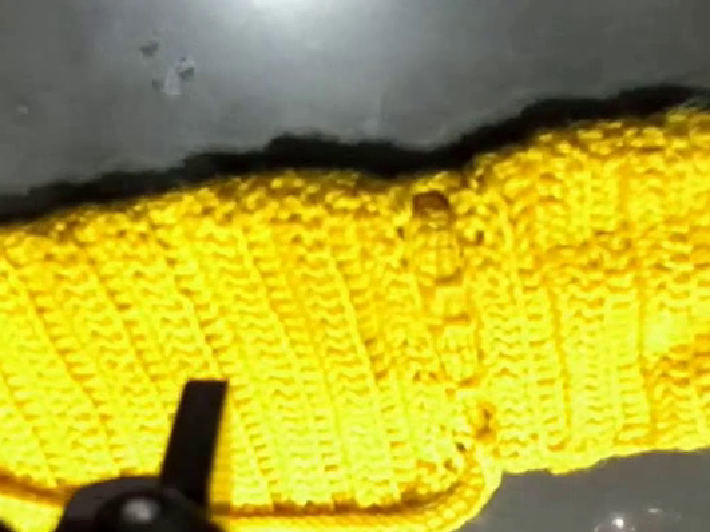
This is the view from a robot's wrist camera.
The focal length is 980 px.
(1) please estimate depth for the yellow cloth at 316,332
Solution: 311mm.
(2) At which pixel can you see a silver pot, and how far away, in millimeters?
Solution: Silver pot not found.
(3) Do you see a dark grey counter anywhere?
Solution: Yes.
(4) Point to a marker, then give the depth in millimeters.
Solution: Marker not visible.
